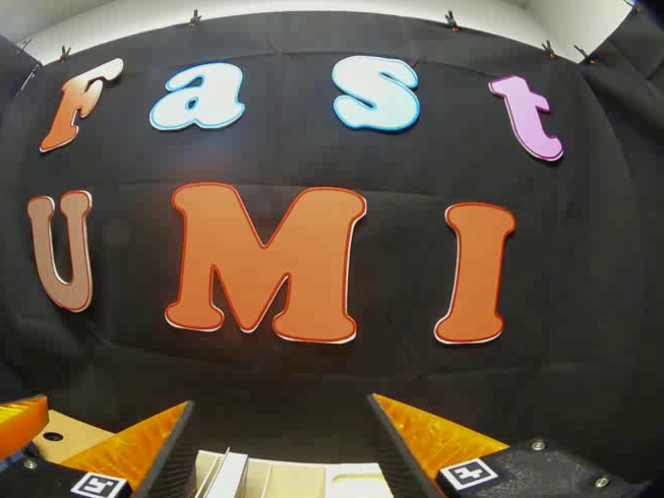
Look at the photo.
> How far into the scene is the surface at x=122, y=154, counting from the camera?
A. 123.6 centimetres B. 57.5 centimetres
B.
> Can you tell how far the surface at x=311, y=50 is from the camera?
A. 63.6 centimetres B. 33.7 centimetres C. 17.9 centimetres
A.
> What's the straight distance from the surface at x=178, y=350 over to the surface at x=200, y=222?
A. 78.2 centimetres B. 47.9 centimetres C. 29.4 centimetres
C.
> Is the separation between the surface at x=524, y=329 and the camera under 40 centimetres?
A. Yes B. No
B.
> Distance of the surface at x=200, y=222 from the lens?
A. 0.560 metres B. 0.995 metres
A.
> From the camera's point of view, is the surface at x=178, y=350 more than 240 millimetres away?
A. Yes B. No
A.
